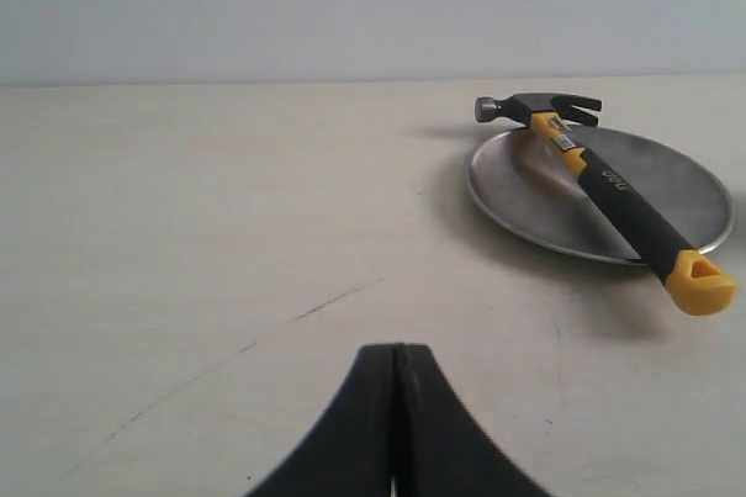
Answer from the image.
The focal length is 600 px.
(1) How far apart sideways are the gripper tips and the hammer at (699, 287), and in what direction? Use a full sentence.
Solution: Compared with the fingertips, the hammer at (699, 287) sits off to the side by 0.171 m to the right.
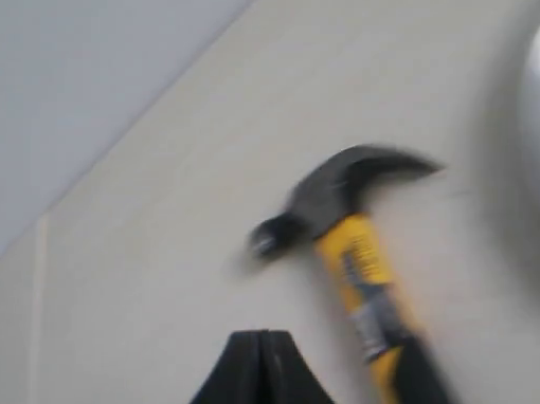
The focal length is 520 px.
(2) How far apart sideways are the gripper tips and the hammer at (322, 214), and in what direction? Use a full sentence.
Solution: Compared with the fingertips, the hammer at (322, 214) sits off to the side by 0.031 m to the right.
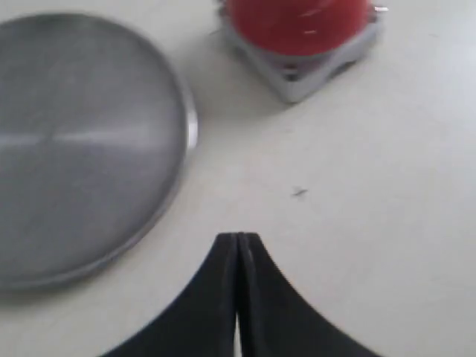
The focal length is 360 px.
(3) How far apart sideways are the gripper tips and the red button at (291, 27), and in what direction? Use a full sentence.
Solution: Compared with the fingertips, the red button at (291, 27) sits off to the side by 0.030 m to the right.
